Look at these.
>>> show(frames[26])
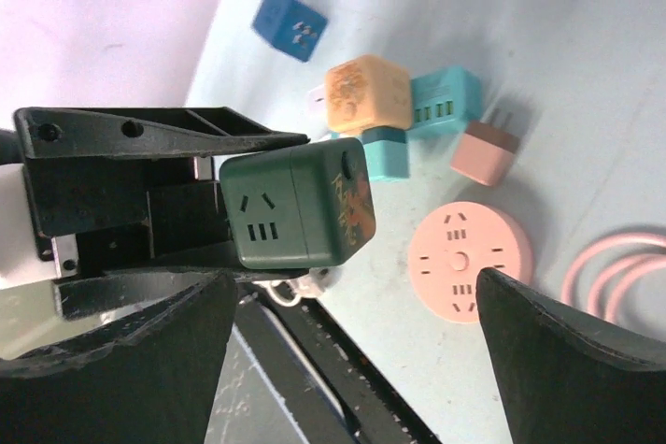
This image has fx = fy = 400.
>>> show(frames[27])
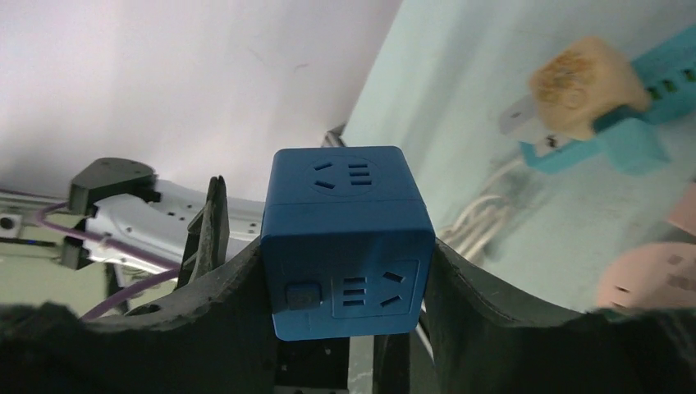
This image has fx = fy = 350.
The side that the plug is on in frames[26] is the right.
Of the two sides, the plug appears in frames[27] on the right.
